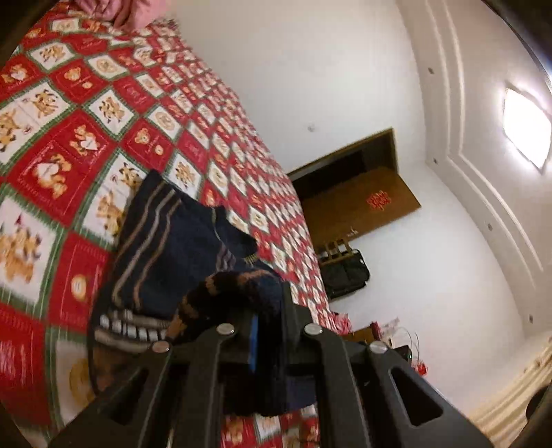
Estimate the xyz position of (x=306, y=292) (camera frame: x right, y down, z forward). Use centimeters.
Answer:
(14.2, 22.3, 78.9)

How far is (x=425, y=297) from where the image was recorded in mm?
1815

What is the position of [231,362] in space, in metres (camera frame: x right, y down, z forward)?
(-0.013, 0.044, 0.063)

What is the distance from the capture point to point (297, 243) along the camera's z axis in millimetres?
1002

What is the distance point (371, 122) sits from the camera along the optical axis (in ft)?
6.93

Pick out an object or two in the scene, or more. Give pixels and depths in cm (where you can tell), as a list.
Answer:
- navy knitted sweater (162, 252): 22.2 cm
- black bag (345, 272): 242.7 cm
- wooden door (359, 203): 282.6 cm
- red patchwork bedspread (69, 138)

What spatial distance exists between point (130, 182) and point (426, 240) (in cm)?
291.2

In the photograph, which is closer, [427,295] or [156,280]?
[156,280]

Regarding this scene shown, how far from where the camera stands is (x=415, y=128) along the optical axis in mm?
2152

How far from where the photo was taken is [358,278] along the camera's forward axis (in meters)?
2.32

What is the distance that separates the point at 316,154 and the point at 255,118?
0.93 m

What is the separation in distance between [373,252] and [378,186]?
1028 millimetres

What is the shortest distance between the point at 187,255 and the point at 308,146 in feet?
8.05

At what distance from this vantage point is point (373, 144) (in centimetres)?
273.1

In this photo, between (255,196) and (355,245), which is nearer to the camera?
(255,196)

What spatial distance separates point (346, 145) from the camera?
7.864 feet

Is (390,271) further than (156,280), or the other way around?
(390,271)

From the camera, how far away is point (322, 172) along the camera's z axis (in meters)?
4.18
